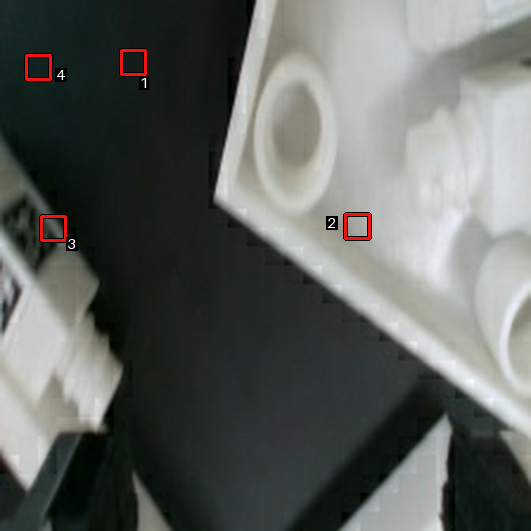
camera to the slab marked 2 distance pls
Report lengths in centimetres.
18.0 cm
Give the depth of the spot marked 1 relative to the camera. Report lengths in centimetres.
17.1 cm
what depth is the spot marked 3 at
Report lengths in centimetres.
18.4 cm
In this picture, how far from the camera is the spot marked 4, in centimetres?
17.3 cm
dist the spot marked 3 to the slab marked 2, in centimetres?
14.8 cm
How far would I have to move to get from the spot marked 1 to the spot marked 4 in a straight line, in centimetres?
4.5 cm
